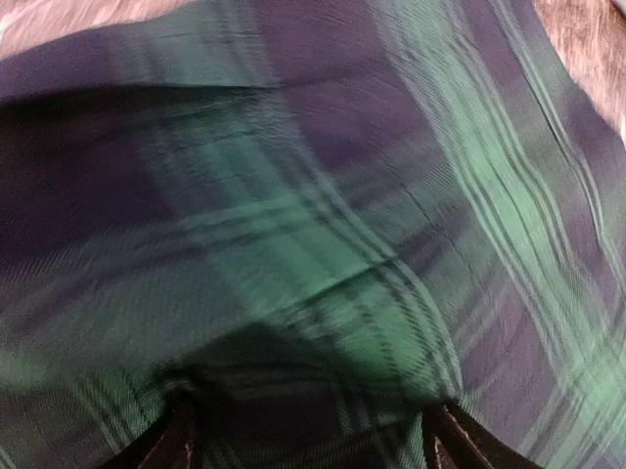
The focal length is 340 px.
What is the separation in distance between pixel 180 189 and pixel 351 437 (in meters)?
0.095

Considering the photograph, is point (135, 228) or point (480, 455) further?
point (135, 228)

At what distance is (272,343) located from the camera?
0.094 metres

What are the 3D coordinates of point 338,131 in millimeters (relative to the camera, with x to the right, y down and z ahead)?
(12, -35, 109)

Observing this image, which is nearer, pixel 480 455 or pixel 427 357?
pixel 480 455

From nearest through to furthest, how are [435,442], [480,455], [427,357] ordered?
1. [480,455]
2. [435,442]
3. [427,357]

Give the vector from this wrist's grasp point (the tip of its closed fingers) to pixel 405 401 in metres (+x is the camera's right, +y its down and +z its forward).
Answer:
(0.031, 0.000, 0.005)

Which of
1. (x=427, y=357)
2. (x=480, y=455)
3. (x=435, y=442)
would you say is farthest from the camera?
(x=427, y=357)

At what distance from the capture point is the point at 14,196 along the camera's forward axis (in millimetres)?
87

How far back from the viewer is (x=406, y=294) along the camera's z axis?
0.338 ft

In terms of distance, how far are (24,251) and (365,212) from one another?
116 mm

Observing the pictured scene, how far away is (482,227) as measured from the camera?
4.44 inches

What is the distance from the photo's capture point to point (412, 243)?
107 millimetres

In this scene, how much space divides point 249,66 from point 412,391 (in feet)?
0.405

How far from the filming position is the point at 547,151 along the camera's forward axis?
123 mm

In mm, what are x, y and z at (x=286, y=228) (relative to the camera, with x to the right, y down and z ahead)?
(-6, -2, 102)

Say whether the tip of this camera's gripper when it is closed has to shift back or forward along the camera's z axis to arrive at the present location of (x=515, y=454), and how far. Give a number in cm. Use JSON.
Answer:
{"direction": "back", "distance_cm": 4.0}

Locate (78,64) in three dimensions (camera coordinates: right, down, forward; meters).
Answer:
(-0.086, -0.065, 0.096)

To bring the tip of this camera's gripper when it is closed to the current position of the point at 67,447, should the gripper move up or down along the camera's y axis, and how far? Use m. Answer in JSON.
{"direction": "down", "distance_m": 0.017}

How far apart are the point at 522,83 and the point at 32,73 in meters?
0.216

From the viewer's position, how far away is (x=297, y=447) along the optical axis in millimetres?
90

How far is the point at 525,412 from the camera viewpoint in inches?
4.08

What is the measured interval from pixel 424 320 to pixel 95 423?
11.3 centimetres

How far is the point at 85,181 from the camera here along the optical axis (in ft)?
0.303

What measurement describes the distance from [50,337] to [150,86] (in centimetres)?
9.1

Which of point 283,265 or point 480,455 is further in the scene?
point 283,265

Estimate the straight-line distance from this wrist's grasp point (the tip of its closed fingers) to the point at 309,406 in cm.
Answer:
0.2
